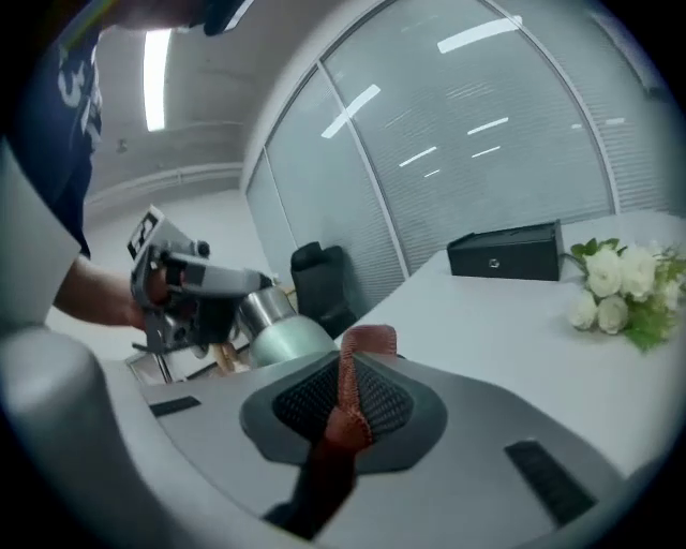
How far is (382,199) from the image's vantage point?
33.57 inches

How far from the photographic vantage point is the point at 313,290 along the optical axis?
3.995ft

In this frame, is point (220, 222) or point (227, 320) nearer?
point (227, 320)

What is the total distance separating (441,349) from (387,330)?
11.6 cm

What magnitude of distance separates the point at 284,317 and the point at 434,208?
816mm

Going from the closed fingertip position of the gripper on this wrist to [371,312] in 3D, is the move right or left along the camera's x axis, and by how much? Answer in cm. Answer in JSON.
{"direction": "right", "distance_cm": 6.3}

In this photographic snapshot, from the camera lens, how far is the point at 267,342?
0.362 ft

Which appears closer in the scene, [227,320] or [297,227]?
[227,320]

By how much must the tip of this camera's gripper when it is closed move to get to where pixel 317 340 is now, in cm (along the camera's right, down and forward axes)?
(-1.5, 0.0, 1.3)

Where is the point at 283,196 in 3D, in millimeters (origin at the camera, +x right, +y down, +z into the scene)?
(-658, -789, 1540)

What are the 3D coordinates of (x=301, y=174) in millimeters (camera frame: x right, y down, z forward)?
(-385, -841, 1242)

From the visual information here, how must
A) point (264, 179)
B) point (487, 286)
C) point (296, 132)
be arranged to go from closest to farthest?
point (487, 286)
point (296, 132)
point (264, 179)

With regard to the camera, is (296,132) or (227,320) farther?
(296,132)

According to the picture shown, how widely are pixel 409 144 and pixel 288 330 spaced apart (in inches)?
36.58

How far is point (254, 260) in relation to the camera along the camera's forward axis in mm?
2379

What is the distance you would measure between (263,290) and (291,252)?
1772 mm

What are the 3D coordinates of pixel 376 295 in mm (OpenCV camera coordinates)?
(216, 165, 1153)

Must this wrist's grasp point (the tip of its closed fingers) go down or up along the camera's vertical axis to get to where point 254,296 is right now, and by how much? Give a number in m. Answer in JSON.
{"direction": "up", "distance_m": 0.032}

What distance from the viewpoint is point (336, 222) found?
3.852 ft

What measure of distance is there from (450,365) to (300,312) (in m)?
1.20

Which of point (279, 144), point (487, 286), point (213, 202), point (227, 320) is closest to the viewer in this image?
point (227, 320)

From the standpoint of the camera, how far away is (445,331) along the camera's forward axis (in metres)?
0.20

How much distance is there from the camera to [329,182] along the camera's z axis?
108.1cm

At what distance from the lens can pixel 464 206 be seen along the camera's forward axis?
59.8 cm

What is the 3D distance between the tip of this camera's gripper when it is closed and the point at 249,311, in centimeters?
8.0

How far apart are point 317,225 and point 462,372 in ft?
4.43

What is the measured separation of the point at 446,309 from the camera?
9.87 inches
